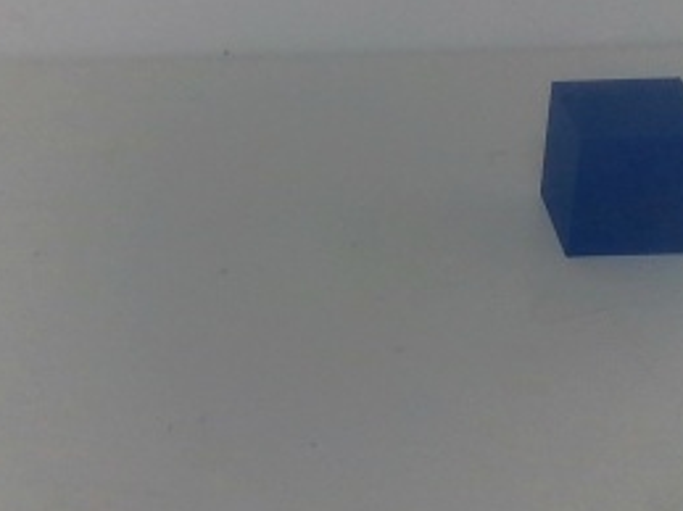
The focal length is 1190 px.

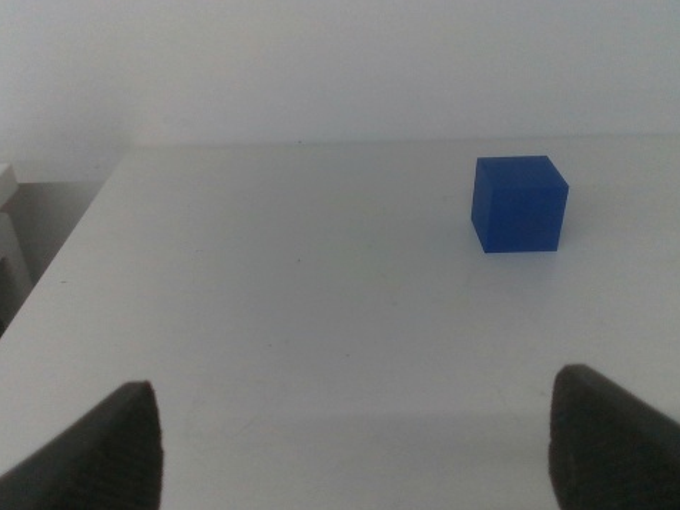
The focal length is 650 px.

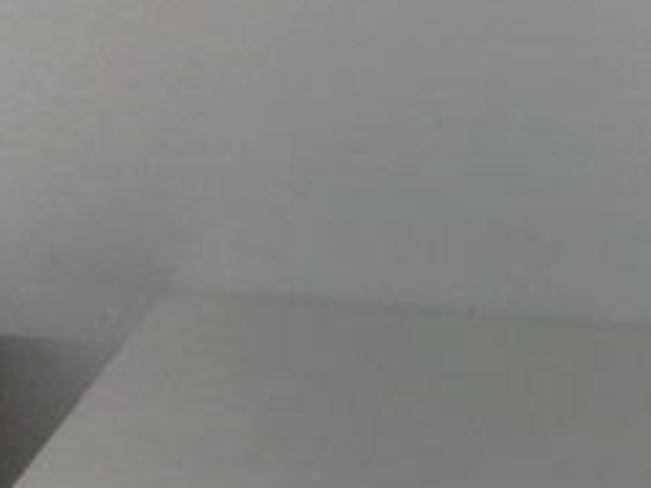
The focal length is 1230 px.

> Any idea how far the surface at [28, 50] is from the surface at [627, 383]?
It comes to 34 centimeters.
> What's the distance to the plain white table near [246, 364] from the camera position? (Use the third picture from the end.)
Estimated at 41 centimeters.
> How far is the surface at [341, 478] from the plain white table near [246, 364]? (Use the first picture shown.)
Somewhere around 7 centimeters.
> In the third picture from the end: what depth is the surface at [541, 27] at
Close to 64 centimeters.
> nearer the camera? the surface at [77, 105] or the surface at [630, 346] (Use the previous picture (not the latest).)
Pretty sure it's the surface at [630, 346].
